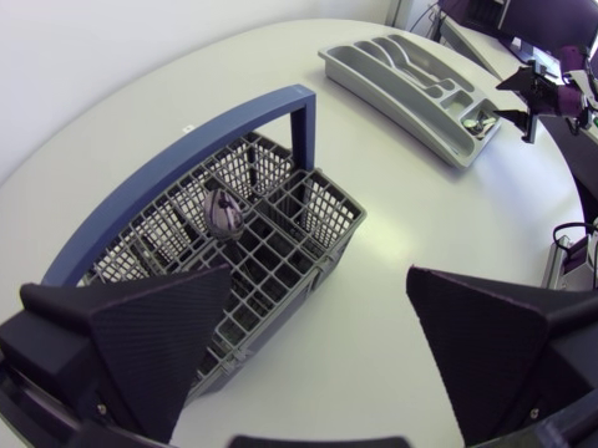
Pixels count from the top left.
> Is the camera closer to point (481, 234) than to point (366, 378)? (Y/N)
N
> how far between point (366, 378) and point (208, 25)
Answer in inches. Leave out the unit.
31.1
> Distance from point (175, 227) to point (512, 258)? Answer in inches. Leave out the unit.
17.9
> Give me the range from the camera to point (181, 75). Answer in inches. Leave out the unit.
20.3
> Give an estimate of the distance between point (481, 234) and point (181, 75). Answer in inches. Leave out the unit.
25.7
